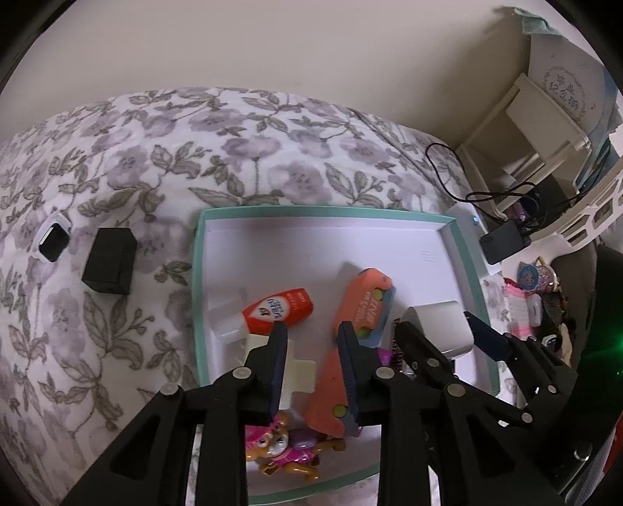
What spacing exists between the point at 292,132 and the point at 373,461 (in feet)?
1.25

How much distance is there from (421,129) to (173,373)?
594 millimetres

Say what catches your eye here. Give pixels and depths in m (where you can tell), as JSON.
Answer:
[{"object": "flowered bed", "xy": [117, 156]}, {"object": "teal-rimmed tray", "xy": [197, 273], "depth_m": 0.160}]

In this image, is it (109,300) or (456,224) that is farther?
(456,224)

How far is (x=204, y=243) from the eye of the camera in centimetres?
18.3

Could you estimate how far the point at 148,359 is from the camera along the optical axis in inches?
5.78

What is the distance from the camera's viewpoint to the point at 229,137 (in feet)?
0.82

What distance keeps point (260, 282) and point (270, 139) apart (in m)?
0.19

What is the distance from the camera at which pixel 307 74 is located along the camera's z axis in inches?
12.05

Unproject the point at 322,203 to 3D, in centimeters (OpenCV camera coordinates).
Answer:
(1.2, -6.7, 24.6)

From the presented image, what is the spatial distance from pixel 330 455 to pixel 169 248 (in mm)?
225

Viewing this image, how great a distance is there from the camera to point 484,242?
26.0 cm

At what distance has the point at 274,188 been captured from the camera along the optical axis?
23.7cm

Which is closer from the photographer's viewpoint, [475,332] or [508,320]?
[475,332]

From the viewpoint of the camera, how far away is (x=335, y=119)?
1.052 ft

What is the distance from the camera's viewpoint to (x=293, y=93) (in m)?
0.34

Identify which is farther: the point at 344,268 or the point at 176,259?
the point at 344,268

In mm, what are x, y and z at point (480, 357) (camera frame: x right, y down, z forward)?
(207, 111, 223)
